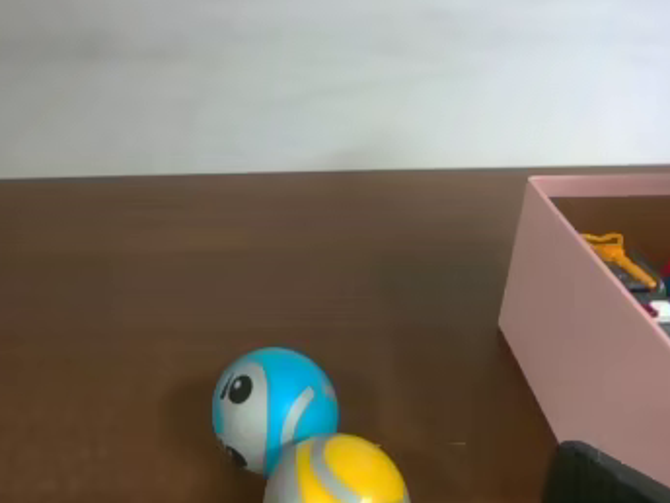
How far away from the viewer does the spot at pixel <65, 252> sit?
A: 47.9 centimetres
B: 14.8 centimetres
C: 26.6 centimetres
A
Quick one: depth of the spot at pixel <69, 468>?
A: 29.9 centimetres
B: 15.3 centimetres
A
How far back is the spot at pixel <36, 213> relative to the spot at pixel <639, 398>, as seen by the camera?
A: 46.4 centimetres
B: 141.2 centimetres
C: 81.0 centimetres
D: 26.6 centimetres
D
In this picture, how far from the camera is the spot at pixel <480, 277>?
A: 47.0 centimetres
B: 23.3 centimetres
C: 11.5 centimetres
A
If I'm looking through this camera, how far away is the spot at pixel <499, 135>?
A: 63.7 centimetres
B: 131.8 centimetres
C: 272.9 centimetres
A
